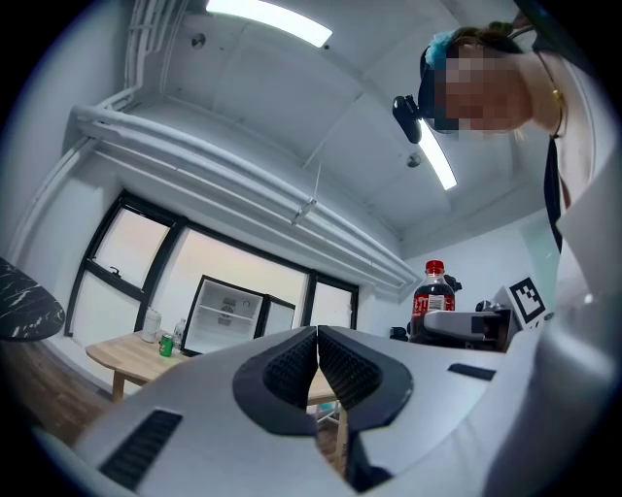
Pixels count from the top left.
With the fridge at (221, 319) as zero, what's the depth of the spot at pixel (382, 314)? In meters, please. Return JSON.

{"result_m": 1.29}

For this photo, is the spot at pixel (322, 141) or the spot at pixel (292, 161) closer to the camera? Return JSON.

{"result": "spot at pixel (322, 141)"}

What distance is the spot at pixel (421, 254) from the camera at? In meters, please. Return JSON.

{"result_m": 2.47}

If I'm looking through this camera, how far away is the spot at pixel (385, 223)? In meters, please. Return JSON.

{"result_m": 2.78}

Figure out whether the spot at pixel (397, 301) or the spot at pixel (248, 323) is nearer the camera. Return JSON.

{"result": "spot at pixel (248, 323)"}

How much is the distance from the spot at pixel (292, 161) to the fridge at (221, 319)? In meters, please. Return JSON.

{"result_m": 2.00}

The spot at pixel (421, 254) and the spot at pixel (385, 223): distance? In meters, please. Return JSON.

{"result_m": 0.94}

